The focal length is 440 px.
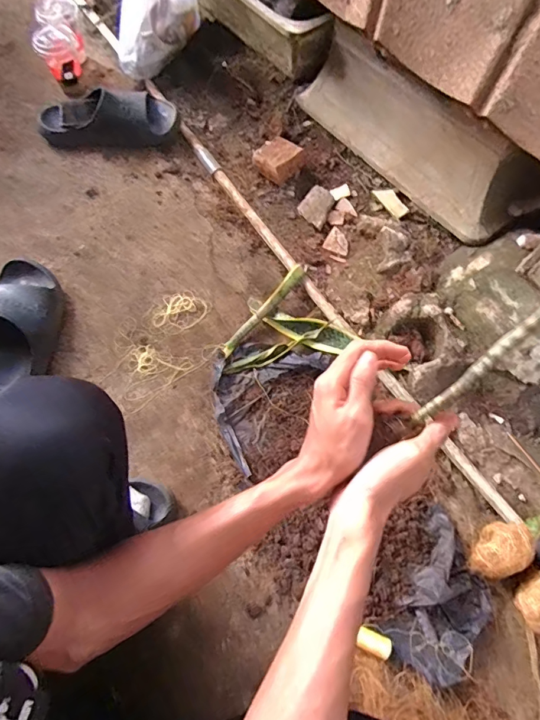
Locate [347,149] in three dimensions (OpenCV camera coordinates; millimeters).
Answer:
(171, -463, 957)

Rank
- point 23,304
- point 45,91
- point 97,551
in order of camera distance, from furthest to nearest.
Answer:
point 45,91
point 23,304
point 97,551

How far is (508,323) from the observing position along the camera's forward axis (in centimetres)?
73.2

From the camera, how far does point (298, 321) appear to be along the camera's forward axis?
0.82 meters

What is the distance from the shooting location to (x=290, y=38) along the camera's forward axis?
2.878 feet

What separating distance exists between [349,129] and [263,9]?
30.0cm

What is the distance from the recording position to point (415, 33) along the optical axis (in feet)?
1.96

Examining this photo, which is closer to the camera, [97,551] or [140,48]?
[97,551]

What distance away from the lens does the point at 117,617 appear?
358mm

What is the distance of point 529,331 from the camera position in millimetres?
308

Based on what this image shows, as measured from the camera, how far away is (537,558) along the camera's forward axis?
26.37 inches

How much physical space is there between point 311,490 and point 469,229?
2.188 ft

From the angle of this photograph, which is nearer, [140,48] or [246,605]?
[246,605]

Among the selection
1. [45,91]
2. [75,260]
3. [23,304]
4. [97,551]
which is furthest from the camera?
[45,91]

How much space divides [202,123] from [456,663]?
1154 millimetres

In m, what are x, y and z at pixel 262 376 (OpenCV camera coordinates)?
(-0.013, 0.029, 0.788)

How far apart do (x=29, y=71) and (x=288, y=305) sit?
37.68 inches

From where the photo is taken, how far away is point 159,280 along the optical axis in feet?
2.87

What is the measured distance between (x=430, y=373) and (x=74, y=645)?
62.2cm

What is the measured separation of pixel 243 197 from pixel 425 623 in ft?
2.79

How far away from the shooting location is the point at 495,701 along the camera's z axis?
61.6 centimetres

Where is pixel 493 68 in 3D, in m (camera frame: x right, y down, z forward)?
(0.276, -0.360, 0.538)

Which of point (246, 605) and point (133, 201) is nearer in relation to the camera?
point (246, 605)
